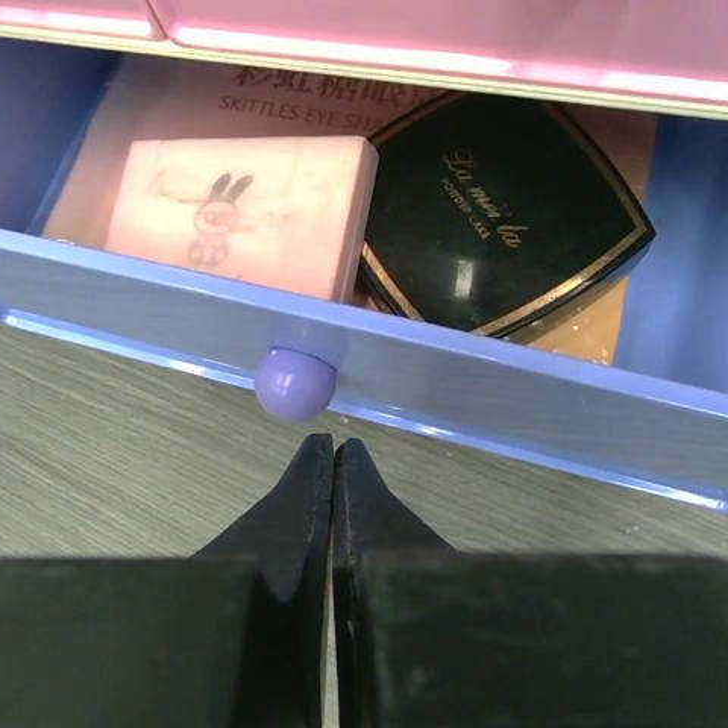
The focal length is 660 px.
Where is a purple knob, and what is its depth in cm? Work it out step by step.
Pixel: (296, 378)
Edge pixels: (256, 374), (331, 399)
Size in the image = √((331 - 256)² + (399 - 374)²) = 79 px
True size ≈ 1.8 cm
Distance from the camera = focal length × true size / size in the image = 660 × 1.8 / 79 = 15.0 cm
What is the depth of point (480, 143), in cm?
17.1
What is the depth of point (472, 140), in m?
0.172
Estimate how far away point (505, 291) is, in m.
0.160
